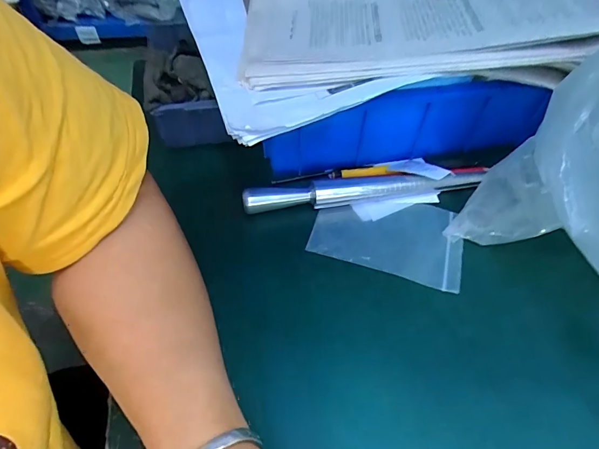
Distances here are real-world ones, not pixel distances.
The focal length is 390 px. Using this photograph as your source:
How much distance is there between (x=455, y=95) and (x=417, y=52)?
0.179ft

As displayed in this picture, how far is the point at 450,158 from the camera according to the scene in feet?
1.255

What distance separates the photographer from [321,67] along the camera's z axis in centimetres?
29.9

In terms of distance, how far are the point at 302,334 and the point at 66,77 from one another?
0.216m

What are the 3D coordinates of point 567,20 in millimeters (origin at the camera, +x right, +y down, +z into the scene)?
(191, -145, 280)

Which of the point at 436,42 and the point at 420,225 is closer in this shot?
the point at 436,42

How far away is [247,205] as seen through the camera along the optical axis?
1.106 feet

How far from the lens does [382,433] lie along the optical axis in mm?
243

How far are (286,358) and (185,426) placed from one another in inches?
3.81

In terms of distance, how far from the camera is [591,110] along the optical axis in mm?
225

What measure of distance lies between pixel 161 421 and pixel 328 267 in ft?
0.535

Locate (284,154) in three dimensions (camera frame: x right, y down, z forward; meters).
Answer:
(-0.014, -0.065, 0.364)

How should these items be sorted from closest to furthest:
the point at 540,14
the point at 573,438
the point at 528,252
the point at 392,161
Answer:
the point at 573,438, the point at 540,14, the point at 528,252, the point at 392,161

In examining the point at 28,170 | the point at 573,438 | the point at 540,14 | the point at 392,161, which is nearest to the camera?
the point at 28,170

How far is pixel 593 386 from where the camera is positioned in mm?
257

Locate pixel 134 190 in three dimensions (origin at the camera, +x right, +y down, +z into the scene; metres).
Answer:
(-0.103, -0.021, 0.244)

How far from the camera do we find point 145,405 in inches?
7.95

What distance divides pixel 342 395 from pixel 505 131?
0.272 meters

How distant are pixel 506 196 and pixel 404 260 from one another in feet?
0.340

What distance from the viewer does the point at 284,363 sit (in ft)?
0.899

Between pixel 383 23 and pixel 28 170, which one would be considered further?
pixel 383 23

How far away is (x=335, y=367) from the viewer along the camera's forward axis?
0.270 m

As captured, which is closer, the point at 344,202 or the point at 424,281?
the point at 424,281
